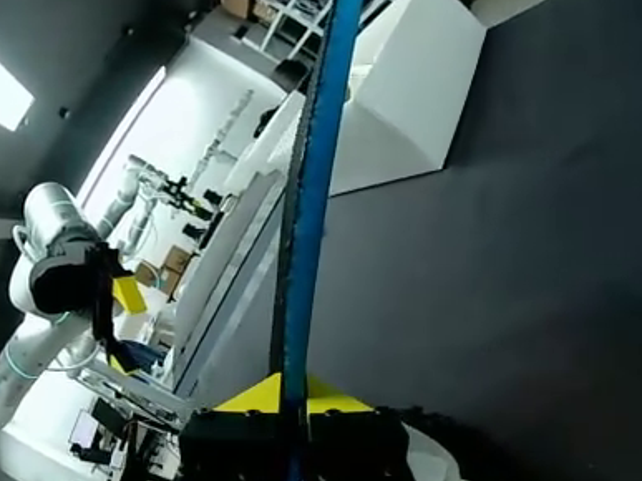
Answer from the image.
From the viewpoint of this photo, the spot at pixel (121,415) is 178.1 centimetres away.
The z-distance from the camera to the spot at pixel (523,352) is 20.1 centimetres.
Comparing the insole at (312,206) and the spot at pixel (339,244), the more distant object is the spot at pixel (339,244).
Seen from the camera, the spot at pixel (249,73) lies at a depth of 459.6 centimetres.
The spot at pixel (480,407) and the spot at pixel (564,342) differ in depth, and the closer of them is the spot at pixel (564,342).
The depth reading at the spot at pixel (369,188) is 56.7 centimetres.
